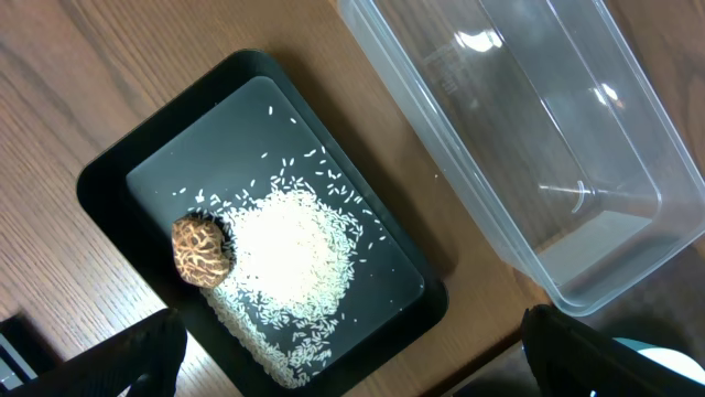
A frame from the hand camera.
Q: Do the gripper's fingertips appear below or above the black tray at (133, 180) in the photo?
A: below
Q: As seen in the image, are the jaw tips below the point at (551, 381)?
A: no
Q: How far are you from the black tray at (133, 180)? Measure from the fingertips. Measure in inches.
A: 11.6
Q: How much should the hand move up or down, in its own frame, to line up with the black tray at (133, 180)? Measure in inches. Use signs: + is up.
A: -2.0
